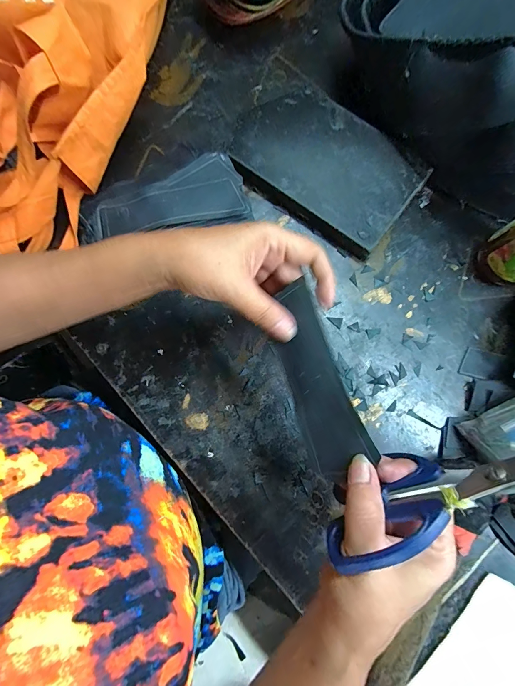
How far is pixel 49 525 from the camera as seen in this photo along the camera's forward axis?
19.6 centimetres

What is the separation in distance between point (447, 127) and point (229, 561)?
20.25 inches

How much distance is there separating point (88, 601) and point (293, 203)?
0.375 m

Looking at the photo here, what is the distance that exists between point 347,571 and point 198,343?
0.238 metres

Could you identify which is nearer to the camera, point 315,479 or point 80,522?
point 80,522

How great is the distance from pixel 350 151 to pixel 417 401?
0.933 feet

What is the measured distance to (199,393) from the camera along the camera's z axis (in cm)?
34.1

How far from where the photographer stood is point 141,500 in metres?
0.270

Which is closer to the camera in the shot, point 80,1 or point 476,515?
point 476,515

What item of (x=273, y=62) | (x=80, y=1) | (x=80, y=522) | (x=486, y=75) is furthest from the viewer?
(x=273, y=62)

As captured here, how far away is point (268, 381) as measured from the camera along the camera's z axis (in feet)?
1.137

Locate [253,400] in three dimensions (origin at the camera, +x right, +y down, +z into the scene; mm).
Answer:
(-5, 59, 343)

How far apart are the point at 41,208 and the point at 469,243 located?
1.514ft

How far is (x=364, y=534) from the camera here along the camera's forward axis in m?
0.202

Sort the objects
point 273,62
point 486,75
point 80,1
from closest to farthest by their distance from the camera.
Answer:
1. point 486,75
2. point 80,1
3. point 273,62

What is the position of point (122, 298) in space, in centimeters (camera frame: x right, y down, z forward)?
(-11.1, -3.7, 27.2)

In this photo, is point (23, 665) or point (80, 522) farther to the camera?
point (80, 522)

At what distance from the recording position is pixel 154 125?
15.75 inches

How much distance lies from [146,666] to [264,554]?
0.518 feet

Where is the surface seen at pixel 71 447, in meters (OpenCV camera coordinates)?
(-0.142, 0.080, 0.252)

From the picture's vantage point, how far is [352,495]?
0.214 m

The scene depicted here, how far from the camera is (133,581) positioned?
7.91 inches

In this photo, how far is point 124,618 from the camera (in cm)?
18.3
